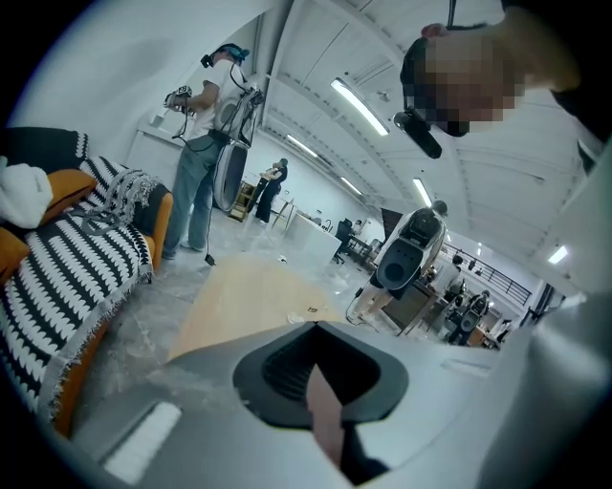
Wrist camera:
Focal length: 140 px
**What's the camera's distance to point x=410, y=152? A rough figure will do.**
2.1 metres

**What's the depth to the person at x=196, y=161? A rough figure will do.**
0.6 metres

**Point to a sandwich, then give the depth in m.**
Sandwich not visible

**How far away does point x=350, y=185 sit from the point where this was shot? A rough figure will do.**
4.5 metres

